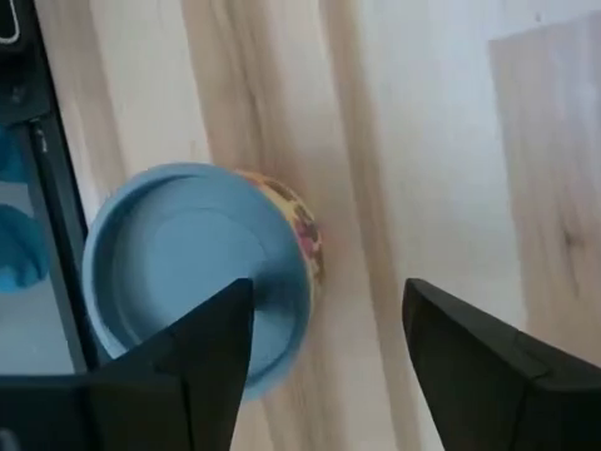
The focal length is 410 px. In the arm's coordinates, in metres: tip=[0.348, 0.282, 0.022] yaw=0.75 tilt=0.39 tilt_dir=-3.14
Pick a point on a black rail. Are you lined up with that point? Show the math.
Black rail: pixel (51, 188)
Spot straight below the gripper: (345, 278)
Error right in the picture ~ -0.110 m
Error up in the picture ~ 0.029 m
Picture right, in the arm's axes = (cos(yaw), sin(yaw)) = (cos(0.75), sin(0.75)) = (0.732, 0.682)
Picture up, in the arm's axes = (-sin(yaw), cos(yaw)) = (-0.682, 0.732)
Move = error right * picture right + error up * picture up = -0.110 * (0.732, 0.682) + 0.029 * (-0.682, 0.732) = (-0.100, -0.054) m
Goal = tip + move = (0.348, 0.282) + (-0.100, -0.054) = (0.248, 0.228) m
Length of the move = sqrt((-0.100)**2 + (-0.054)**2) = 0.114 m
Lined up (within 0.02 m)? 0.114 >= 0.02, so no
